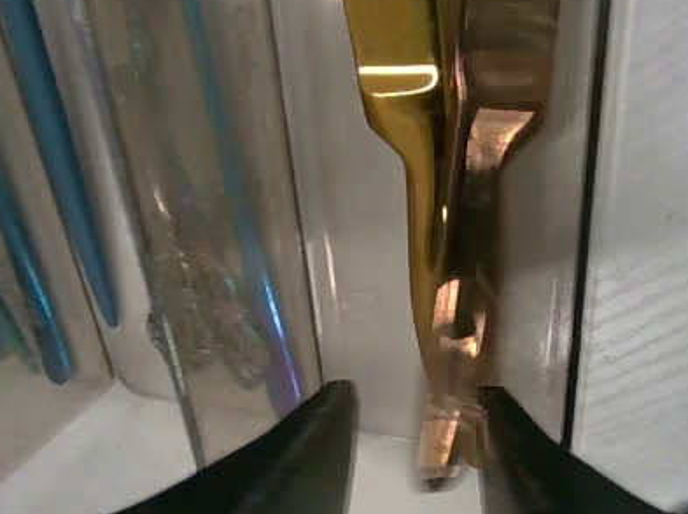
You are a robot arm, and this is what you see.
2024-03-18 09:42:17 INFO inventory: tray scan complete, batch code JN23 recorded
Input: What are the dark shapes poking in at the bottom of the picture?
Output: The gripper's fingers
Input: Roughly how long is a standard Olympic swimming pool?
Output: 50 metres
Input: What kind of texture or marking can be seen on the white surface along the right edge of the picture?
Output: Faint diagonal streaks
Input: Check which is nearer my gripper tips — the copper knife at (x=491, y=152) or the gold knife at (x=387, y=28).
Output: copper knife
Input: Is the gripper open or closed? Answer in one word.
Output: Open
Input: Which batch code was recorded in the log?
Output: The recorded batch code was JN23.
